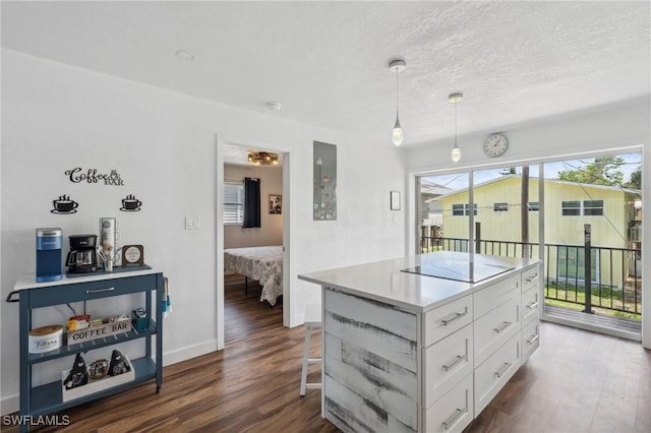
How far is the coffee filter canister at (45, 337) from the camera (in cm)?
194.1
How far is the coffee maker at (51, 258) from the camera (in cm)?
193.4
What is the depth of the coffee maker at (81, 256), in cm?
210.9
